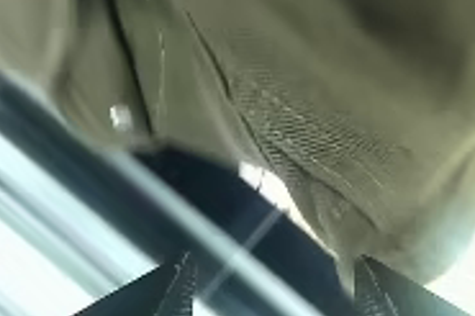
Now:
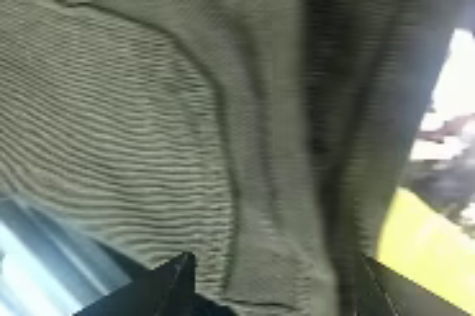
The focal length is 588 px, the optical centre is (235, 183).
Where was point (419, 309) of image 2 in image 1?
on the gripper
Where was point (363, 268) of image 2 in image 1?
on the gripper
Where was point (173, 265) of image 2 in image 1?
on the gripper
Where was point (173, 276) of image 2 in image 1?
on the gripper
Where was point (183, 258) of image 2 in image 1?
on the gripper
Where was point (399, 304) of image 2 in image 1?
on the gripper
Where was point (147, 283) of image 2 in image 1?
on the gripper
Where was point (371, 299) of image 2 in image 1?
on the gripper
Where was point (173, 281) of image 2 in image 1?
on the gripper
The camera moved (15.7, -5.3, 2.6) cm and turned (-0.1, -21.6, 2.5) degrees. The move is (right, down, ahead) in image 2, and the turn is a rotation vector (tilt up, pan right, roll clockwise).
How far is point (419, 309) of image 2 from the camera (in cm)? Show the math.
In image 1: it moves with the camera, so can't triangulate
Depth by eye ≈ 12.4 cm
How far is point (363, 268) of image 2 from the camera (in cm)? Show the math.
In image 1: it moves with the camera, so can't triangulate
Depth by eye ≈ 15.4 cm
